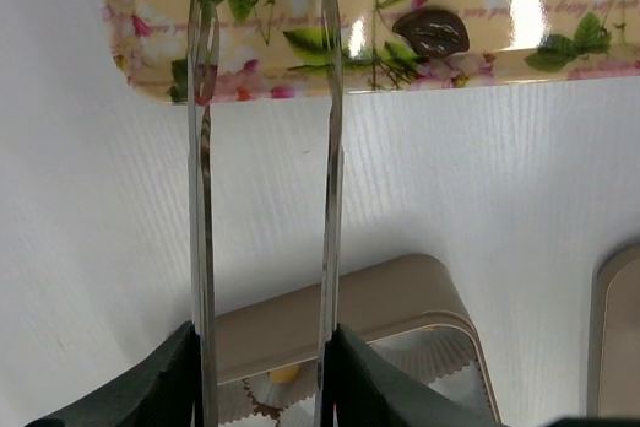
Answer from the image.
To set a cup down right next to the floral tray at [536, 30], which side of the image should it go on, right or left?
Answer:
right
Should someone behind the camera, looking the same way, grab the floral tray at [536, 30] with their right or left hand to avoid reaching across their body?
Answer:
right
